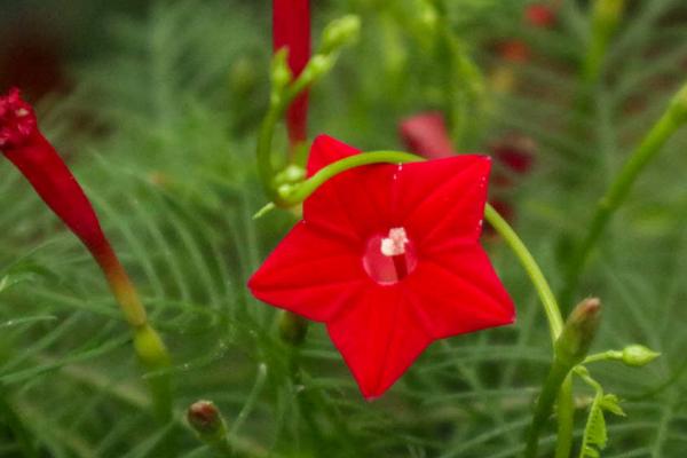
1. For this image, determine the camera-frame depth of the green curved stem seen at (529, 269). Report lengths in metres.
The estimated depth of the green curved stem seen at (529, 269) from the camera is 0.149 metres.
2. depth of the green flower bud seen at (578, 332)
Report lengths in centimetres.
The estimated depth of the green flower bud seen at (578, 332) from the camera is 13.6 centimetres.
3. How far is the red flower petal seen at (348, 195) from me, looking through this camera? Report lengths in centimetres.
The red flower petal seen at (348, 195) lies at roughly 14.8 centimetres from the camera.
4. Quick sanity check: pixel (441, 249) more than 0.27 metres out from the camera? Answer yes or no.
No
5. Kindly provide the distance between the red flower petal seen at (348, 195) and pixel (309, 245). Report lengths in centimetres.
The segment joining the red flower petal seen at (348, 195) and pixel (309, 245) has a length of 0.6 centimetres.
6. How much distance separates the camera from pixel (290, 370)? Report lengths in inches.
Pixel (290, 370) is at a depth of 6.2 inches.
